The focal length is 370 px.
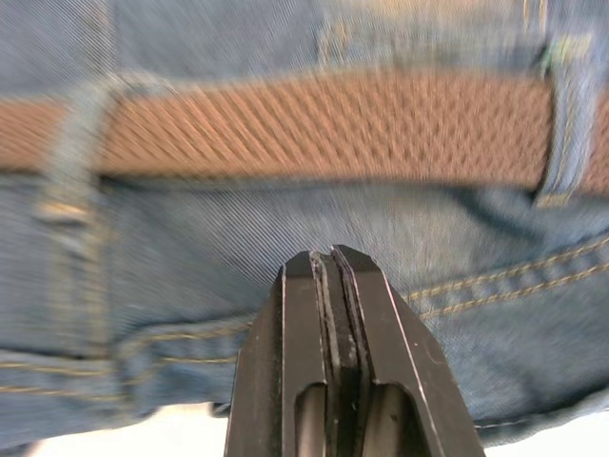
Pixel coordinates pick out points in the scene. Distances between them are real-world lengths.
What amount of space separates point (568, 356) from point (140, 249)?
0.129 m

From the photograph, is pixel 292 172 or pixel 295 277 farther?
pixel 292 172

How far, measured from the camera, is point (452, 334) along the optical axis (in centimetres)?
10.5

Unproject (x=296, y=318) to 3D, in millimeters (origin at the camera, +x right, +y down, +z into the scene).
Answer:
(-1, 16, 65)

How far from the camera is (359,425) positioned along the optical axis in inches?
2.43

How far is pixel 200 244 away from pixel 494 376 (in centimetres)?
9.2

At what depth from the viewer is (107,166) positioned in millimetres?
107

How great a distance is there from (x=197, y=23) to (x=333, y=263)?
10.5 centimetres

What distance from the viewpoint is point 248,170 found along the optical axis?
104mm

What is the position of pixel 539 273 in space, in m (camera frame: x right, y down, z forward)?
(0.068, 0.014, 0.108)

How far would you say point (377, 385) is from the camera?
0.056 m

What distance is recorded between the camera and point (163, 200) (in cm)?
11.3

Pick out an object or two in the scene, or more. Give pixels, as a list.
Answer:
- belt (314, 129)

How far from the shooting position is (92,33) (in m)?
0.135

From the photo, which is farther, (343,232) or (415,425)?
(343,232)

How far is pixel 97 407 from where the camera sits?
4.25 inches

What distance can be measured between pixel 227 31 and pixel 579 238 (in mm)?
131
